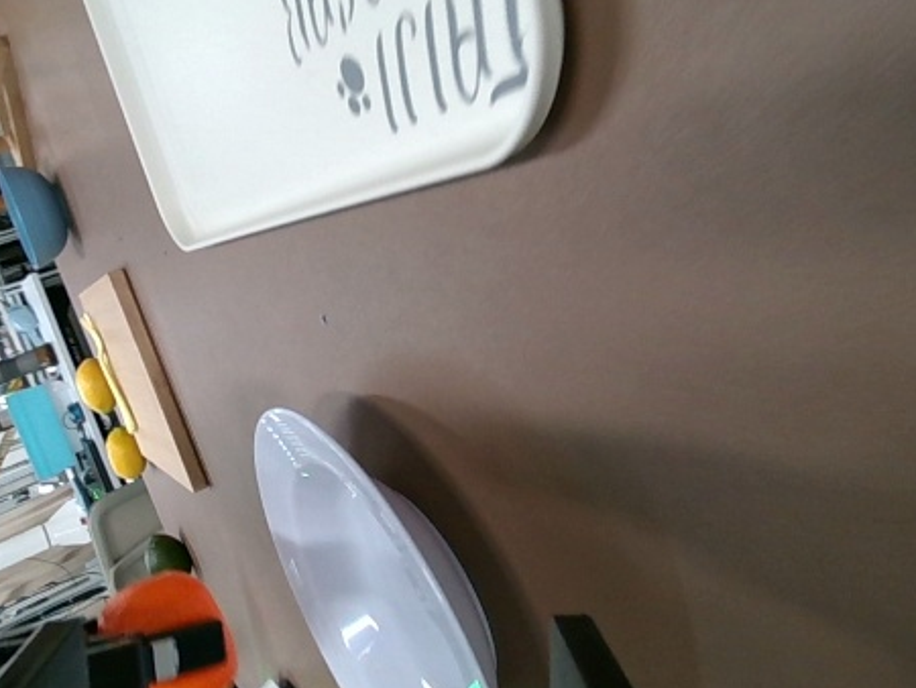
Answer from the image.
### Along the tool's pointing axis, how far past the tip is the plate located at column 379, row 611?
~247 millimeters.

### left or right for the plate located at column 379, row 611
Right.

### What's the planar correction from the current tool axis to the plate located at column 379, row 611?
Right 16 millimeters; down 115 millimeters.

